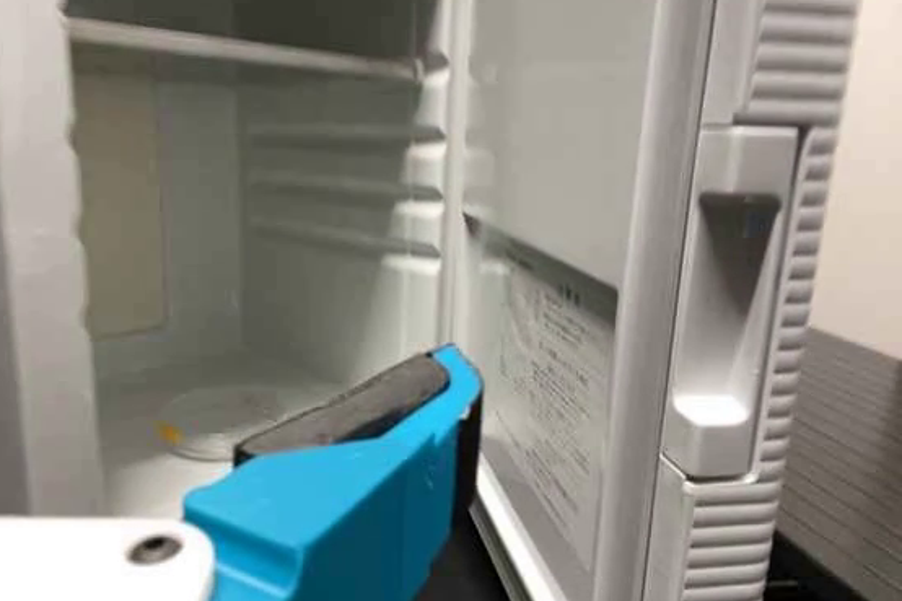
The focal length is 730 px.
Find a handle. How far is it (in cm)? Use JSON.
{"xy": [744, 163], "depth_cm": 18.6}
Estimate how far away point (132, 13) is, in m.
0.602
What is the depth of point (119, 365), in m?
0.686
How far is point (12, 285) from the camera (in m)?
0.283
